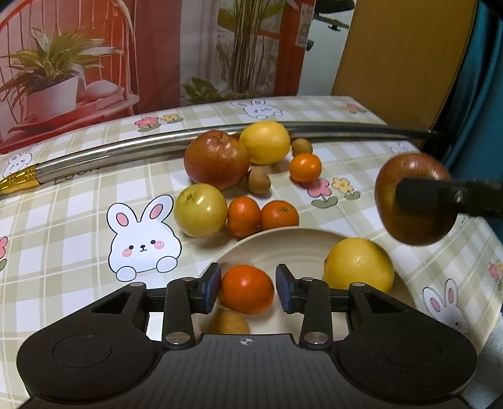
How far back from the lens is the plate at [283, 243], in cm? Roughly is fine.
20 centimetres.
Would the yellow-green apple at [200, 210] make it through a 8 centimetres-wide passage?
Yes.
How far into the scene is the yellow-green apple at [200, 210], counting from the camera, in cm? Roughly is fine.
19 centimetres.
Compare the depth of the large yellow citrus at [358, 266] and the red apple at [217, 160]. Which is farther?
The red apple.
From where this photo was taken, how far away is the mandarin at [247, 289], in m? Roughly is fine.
0.14 metres.
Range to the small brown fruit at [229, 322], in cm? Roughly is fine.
14 centimetres.
